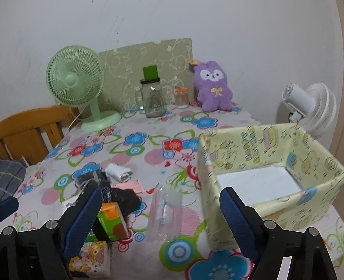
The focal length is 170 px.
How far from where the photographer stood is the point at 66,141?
0.541 metres

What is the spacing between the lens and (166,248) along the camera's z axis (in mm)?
199

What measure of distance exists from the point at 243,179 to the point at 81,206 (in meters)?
0.272

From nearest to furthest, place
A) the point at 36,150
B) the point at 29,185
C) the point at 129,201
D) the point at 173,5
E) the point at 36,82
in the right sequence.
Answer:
the point at 129,201
the point at 29,185
the point at 173,5
the point at 36,82
the point at 36,150

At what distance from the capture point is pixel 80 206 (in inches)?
3.18

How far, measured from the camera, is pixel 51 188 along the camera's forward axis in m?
0.323

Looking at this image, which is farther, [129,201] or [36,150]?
[36,150]

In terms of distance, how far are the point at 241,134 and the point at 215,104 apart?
0.358 m

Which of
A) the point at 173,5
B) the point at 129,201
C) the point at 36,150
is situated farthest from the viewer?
the point at 36,150

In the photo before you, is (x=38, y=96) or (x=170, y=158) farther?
(x=38, y=96)

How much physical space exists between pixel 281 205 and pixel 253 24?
78.5 cm

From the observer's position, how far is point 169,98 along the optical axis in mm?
737

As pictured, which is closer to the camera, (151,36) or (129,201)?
(129,201)

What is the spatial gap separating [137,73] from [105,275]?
69.9 cm

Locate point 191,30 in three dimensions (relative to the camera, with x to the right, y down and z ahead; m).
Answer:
(0.089, -0.453, 0.601)

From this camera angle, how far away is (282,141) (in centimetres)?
26.8

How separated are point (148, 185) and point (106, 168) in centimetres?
11.4

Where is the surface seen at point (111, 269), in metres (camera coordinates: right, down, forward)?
(-0.078, 0.174, 0.170)

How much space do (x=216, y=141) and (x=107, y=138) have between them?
14.81 inches

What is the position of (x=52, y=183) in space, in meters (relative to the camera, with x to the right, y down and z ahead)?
(-0.296, 0.107, 0.339)

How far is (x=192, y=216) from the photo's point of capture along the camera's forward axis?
9.63 inches

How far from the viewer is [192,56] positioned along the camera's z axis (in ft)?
2.157

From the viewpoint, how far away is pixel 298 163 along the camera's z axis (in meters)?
0.245
